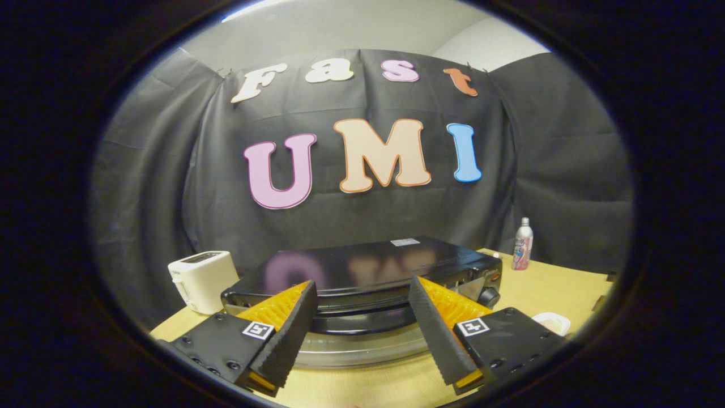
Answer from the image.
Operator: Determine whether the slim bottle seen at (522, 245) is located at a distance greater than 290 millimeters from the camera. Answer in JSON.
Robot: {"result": true}
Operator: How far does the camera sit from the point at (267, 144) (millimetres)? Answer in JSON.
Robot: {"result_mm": 600}
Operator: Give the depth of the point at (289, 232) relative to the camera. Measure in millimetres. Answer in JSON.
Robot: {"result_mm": 631}
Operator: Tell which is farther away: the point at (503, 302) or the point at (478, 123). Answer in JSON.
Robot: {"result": "point at (478, 123)"}
